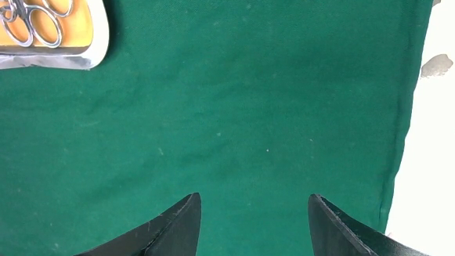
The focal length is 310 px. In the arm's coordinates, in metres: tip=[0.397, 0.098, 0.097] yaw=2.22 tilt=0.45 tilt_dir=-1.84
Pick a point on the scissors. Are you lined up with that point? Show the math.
Scissors: pixel (16, 9)
Where the gripper would land: (288, 132)
Error right in the image ~ -0.196 m
Error up in the image ~ 0.079 m
Image right, in the arm's axes = (cos(yaw), sin(yaw)) = (cos(2.22), sin(2.22)) = (-0.605, 0.797)
Image up, in the arm's axes = (-sin(yaw), cos(yaw)) = (-0.797, -0.605)
Move = error right * image right + error up * image up = -0.196 * (-0.605, 0.797) + 0.079 * (-0.797, -0.605) = (0.056, -0.204) m
Goal = tip + move = (0.397, 0.098) + (0.056, -0.204) = (0.453, -0.106) m
Distance to move = sqrt(0.056**2 + (-0.204)**2) = 0.212 m
Lined up (within 0.02 m)? 0.212 >= 0.02, so no
